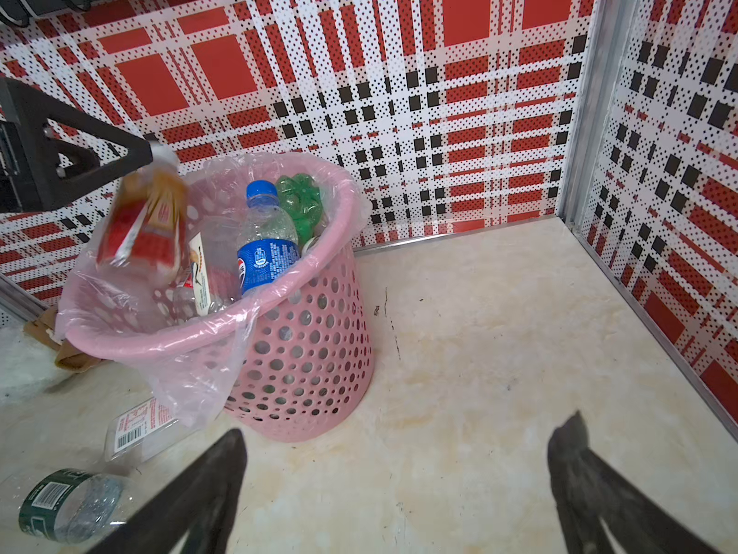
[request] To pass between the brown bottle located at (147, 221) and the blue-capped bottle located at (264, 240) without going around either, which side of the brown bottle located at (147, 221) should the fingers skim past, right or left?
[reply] Right.
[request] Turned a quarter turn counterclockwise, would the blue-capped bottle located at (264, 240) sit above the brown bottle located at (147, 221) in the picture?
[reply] Yes.
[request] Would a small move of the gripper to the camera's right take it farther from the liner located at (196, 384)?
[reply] Yes.
